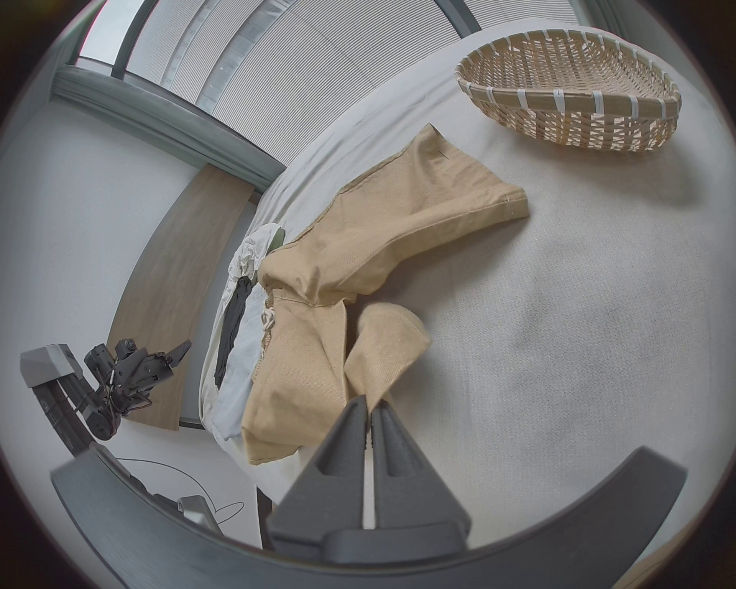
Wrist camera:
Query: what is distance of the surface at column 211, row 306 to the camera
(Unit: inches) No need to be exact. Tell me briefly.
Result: Depth: 33 inches.
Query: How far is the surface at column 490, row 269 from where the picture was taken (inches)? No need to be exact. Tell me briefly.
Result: Roughly 6 inches from the viewpoint.
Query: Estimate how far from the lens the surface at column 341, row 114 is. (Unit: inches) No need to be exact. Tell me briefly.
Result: Roughly 36 inches.
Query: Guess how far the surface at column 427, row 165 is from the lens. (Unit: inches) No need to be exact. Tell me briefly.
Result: Somewhere near 9 inches.
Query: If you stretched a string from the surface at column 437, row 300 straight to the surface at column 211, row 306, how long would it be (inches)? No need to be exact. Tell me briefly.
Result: roughly 42 inches
